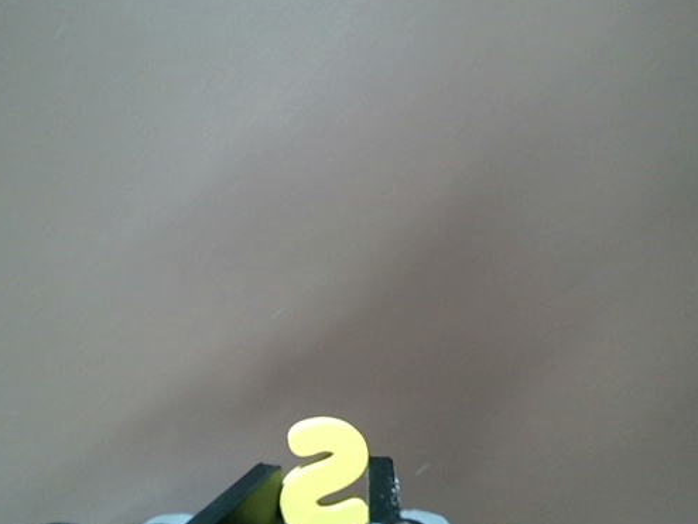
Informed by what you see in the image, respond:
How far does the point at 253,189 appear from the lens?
0.21m

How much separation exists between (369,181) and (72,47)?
0.12 m

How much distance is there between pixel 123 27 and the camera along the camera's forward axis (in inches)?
7.92

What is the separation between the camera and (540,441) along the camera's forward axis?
23.5 centimetres

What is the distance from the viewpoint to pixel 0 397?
0.710 ft

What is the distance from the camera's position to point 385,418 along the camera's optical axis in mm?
229

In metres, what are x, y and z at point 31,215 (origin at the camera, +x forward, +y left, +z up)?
(0.208, 0.120, 0.018)

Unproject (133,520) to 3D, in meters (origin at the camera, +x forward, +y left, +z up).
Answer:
(0.227, 0.091, -0.110)

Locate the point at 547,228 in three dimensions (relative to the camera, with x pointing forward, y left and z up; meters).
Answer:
(0.222, -0.081, 0.014)

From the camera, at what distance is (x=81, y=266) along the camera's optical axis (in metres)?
0.21

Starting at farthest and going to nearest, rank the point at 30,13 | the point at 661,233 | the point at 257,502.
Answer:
the point at 661,233 → the point at 30,13 → the point at 257,502

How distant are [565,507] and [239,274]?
0.584ft

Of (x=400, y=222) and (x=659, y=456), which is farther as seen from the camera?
(x=659, y=456)

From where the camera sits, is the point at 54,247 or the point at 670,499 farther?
the point at 670,499

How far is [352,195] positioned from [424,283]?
0.05 m

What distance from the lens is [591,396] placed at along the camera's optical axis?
0.23 meters

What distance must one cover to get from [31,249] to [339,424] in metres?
0.14

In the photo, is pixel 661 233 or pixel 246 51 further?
pixel 661 233

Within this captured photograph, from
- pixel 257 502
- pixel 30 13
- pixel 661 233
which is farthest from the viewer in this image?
pixel 661 233

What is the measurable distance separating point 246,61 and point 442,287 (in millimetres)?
115

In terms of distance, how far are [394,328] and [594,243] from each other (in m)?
0.09

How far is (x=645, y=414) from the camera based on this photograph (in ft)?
0.78

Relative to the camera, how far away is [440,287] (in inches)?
8.77
